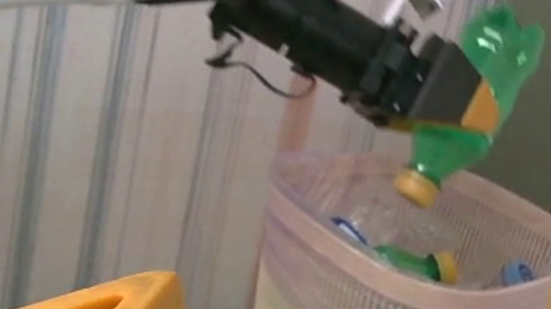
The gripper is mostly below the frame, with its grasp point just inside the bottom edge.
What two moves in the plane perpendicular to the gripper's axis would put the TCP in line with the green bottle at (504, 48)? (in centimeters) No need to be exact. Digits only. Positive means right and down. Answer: +10, +14
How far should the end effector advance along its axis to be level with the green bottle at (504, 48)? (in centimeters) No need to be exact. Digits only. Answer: 38
